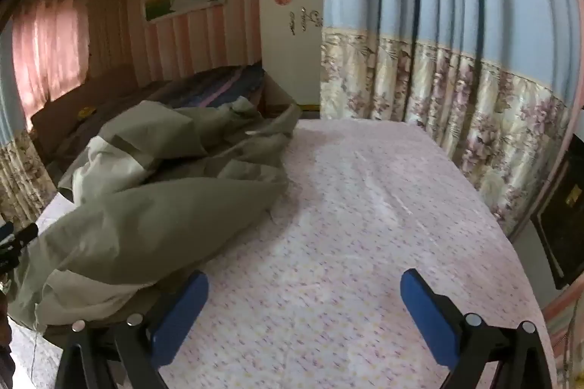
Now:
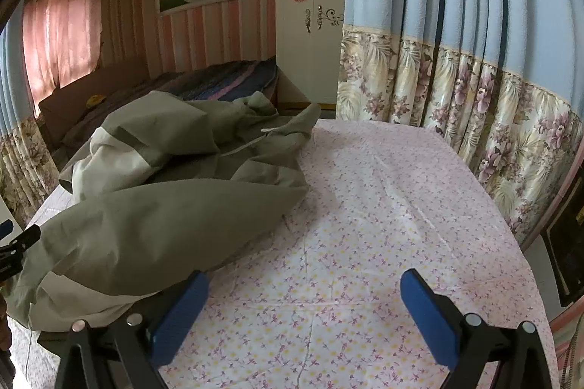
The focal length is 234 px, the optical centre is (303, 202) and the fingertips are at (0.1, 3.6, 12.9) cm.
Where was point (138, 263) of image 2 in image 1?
[136, 254]
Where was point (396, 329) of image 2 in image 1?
[376, 309]
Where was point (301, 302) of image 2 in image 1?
[285, 286]
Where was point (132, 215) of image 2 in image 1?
[130, 213]
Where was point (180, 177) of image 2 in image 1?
[172, 178]
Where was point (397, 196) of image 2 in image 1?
[376, 186]
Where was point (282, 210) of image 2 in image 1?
[266, 204]
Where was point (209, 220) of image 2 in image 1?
[199, 214]
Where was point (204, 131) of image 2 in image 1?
[192, 136]
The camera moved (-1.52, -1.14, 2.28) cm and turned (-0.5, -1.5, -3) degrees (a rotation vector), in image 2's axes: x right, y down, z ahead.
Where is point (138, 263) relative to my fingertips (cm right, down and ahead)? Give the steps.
Match in image 1: (136, 254)
Lens distortion: too large to triangulate
Depth ~ 14.8 cm
Right of the camera ~ -13.3 cm
Down from the camera ~ 4.9 cm
Offset = (right, down, depth) - fingertips = (-13.3, 4.9, 14.8) - (0.1, 3.6, 12.9) = (-13.4, 1.3, 1.9) cm
If I closed now, would that point be between the fingertips? no
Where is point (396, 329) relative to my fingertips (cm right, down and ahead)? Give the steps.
Match in image 1: (376, 309)
Lens distortion: too large to triangulate
Depth ~ 18.3 cm
Right of the camera ~ 8.7 cm
Down from the camera ~ 12.0 cm
Offset = (right, down, depth) - fingertips = (8.7, 12.0, 18.3) - (0.1, 3.6, 12.9) = (8.6, 8.4, 5.4) cm
If I closed now, would that point be between the fingertips? no
